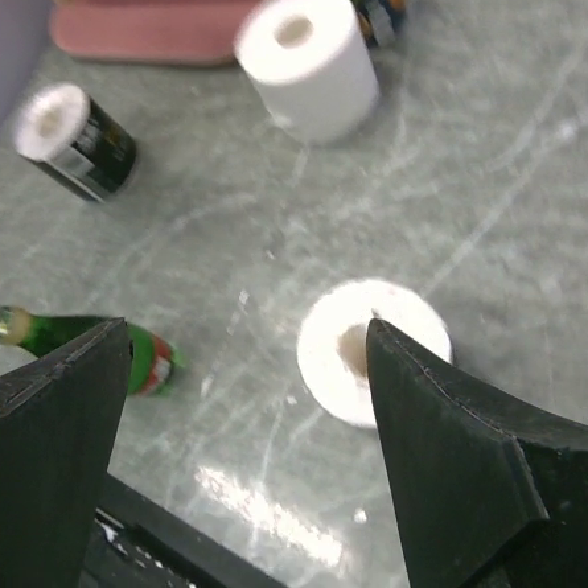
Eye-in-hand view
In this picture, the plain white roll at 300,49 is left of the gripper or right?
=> My answer: right.
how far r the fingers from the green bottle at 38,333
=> 29.3 centimeters from the fingertips.
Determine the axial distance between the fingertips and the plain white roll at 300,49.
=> 36.2 centimeters or so.
